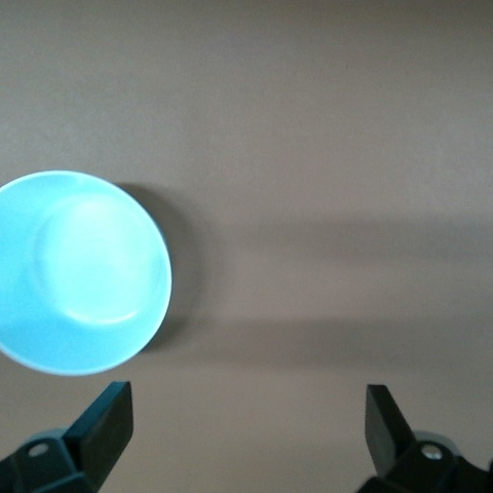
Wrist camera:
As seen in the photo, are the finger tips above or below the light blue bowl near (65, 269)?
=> below
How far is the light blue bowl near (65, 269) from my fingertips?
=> about 17.1 cm
